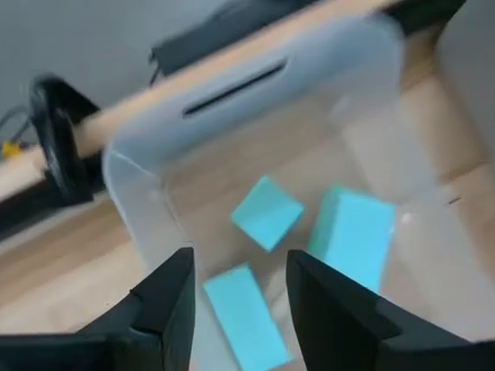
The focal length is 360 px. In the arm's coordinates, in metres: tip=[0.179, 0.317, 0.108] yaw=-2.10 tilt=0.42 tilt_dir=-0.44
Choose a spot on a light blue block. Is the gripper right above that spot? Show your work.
Light blue block: at (236, 300)
Spot straight below the gripper: (244, 249)
Error right in the image ~ -0.005 m
Error up in the image ~ -0.029 m
Image right, in the arm's axes = (cos(yaw), sin(yaw)) = (cos(-2.10), sin(-2.10)) = (-0.505, -0.863)
Image up, in the arm's axes = (-sin(yaw), cos(yaw)) = (0.863, -0.505)
Move = error right * image right + error up * image up = -0.005 * (-0.505, -0.863) + (-0.029) * (0.863, -0.505) = (-0.023, 0.019) m
Target = tip + move = (0.179, 0.317) + (-0.023, 0.019) = (0.156, 0.336) m
Distance to move = sqrt((-0.023)**2 + 0.019**2) = 0.030 m
Lined up (within 0.02 m)? 0.030 >= 0.02, so no
